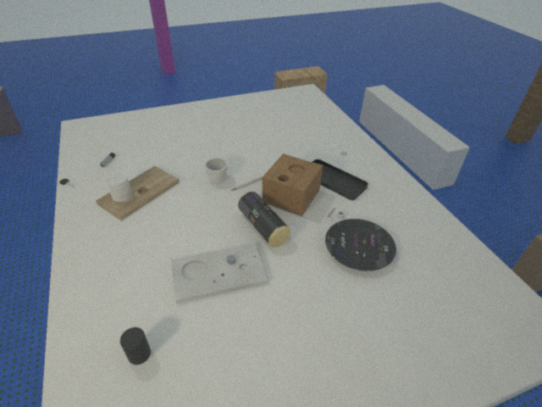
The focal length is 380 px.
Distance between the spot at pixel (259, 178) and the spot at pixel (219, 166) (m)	0.10
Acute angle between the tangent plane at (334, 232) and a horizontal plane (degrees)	27
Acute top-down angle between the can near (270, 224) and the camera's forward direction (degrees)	33
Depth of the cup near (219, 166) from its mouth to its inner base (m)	0.04
